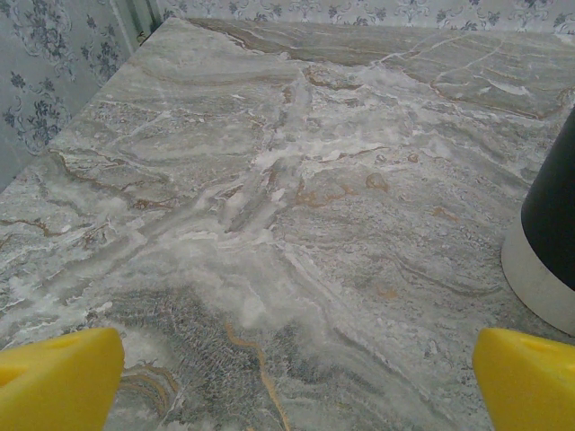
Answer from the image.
nearer the camera, the black mug at (550, 233) or pixel (373, 170): the black mug at (550, 233)
depth at pixel (44, 97): 31.9 centimeters
farther target (pixel (252, 200), pixel (199, 32)): pixel (199, 32)
lens-to-pixel (556, 344) distance: 7.8 centimeters
pixel (410, 60) depth estimate: 30.9 centimeters
lens-to-pixel (553, 92) distance: 27.0 centimeters
